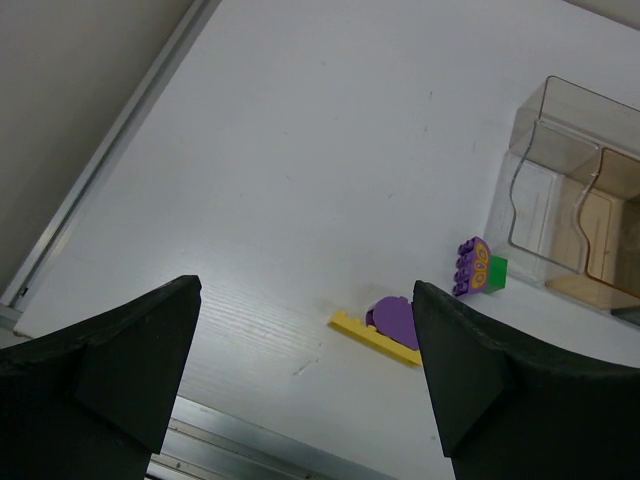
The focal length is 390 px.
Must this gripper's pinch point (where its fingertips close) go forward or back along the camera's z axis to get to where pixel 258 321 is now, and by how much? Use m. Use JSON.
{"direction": "forward", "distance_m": 0.237}

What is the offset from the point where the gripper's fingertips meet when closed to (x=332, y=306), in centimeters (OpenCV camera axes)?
(1.9, 4.7, 25.0)

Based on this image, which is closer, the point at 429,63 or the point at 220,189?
the point at 220,189

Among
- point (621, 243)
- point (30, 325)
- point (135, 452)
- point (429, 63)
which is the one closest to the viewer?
point (135, 452)

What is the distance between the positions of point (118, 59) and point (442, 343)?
487 millimetres

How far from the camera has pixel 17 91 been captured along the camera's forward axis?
339 mm

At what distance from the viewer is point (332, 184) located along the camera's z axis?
44.2cm

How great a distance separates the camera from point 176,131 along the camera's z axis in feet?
1.436

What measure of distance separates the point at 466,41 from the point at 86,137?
501 mm

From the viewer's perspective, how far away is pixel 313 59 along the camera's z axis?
49.2cm

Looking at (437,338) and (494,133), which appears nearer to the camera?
(437,338)

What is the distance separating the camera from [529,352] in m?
0.078

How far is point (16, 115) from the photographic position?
346mm

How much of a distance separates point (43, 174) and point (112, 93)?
12.5 centimetres

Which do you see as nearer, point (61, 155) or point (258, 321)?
point (258, 321)

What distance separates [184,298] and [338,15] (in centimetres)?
50.9

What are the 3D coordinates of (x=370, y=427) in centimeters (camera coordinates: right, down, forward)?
(4.8, 17.4, 36.9)

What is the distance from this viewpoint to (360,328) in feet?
1.204

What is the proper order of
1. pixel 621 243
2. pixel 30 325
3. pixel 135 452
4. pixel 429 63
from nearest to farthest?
1. pixel 135 452
2. pixel 30 325
3. pixel 621 243
4. pixel 429 63

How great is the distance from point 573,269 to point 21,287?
53.4 centimetres

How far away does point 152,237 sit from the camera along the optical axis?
398 mm

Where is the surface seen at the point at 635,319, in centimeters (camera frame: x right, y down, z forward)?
(34.3, 8.2, 42.2)

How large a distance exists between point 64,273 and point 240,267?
169mm

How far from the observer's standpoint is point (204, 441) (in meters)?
0.354

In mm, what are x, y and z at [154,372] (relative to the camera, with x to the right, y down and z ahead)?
(-47, 37, 111)

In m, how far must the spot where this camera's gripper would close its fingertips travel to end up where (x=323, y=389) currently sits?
0.256

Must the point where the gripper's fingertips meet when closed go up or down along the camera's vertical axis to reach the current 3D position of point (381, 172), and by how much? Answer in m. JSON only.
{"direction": "up", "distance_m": 0.099}
